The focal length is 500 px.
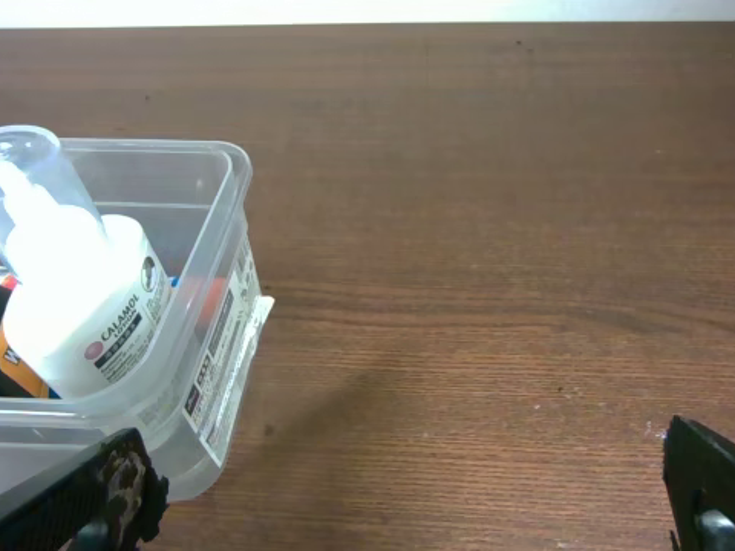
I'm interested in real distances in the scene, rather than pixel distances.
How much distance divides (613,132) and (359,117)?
20.7 centimetres

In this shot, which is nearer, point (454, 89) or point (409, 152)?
point (409, 152)

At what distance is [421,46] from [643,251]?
0.326m

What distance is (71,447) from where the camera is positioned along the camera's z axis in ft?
0.544

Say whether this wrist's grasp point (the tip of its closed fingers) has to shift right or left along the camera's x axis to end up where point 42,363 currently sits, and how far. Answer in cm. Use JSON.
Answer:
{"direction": "left", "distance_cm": 10.6}

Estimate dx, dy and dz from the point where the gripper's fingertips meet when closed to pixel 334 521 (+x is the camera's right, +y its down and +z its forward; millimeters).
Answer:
(-17, 67, 111)

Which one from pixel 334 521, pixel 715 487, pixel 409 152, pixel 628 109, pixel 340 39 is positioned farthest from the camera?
pixel 340 39

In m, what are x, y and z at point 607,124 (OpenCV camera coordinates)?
(0.195, -0.123, 0.395)

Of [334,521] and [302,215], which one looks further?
[302,215]

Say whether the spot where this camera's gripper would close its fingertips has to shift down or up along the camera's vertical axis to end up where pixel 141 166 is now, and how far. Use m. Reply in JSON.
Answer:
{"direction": "up", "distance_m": 0.084}

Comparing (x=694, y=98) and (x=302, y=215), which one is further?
(x=694, y=98)

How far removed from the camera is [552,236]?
1.023 ft

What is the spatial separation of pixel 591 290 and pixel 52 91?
1.659 feet

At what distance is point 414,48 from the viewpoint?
507 millimetres

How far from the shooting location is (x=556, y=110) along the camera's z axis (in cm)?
41.1

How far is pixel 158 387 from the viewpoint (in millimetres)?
153

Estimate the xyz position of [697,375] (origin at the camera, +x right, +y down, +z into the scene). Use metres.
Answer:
(0.165, 0.050, 0.240)

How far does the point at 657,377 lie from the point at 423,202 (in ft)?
0.580

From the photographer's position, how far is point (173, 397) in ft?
0.535

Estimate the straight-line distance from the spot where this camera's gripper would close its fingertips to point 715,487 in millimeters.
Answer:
54

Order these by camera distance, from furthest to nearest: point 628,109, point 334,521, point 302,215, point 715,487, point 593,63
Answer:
point 593,63 → point 628,109 → point 302,215 → point 334,521 → point 715,487

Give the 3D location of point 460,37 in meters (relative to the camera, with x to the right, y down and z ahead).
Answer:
(0.098, -0.252, 0.519)

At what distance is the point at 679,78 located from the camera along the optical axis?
0.439m

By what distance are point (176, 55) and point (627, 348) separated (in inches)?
19.81

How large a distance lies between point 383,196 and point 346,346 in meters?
0.127

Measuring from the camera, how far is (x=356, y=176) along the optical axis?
36.5cm

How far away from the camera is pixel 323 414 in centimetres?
23.9
